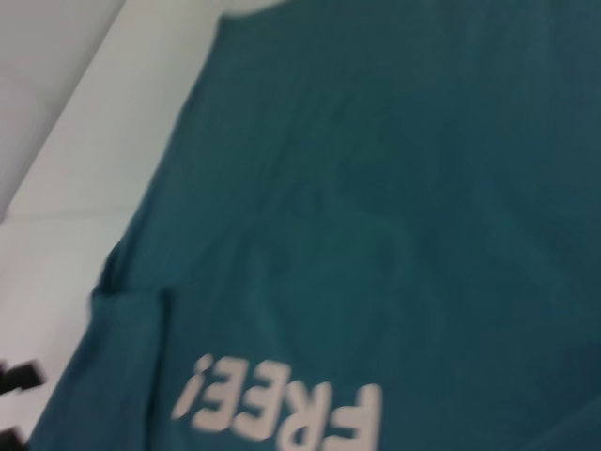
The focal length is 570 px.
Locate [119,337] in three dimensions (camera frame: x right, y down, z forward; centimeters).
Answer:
(-17.5, 10.3, 53.7)

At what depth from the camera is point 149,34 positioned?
906 mm

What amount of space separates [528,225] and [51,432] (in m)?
0.439

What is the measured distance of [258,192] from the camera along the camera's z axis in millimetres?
540

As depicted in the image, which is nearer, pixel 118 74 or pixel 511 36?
pixel 511 36

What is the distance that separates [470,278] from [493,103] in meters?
0.149

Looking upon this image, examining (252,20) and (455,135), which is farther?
(252,20)

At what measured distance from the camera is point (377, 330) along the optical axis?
0.387 metres

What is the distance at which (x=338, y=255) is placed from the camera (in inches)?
17.40

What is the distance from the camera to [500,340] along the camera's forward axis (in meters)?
0.337

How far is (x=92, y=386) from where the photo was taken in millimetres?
519

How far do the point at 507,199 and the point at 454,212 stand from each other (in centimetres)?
3.7

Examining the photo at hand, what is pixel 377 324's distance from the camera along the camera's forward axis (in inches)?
15.31

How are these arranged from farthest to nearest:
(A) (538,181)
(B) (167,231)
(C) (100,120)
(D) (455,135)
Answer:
(C) (100,120) → (B) (167,231) → (D) (455,135) → (A) (538,181)

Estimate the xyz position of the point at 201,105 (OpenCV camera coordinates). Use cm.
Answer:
(-12.7, -14.8, 69.1)

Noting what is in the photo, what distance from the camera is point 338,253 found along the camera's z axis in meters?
0.443

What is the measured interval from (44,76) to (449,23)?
68.9 cm

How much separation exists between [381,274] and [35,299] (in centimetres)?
45.2

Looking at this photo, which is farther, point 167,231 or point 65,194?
point 65,194

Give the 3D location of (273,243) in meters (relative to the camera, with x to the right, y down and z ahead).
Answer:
(-0.028, 0.014, 0.491)

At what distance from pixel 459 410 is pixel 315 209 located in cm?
21.2

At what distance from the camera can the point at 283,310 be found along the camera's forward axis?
443 mm

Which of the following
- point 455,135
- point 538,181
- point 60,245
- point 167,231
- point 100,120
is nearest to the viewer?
point 538,181
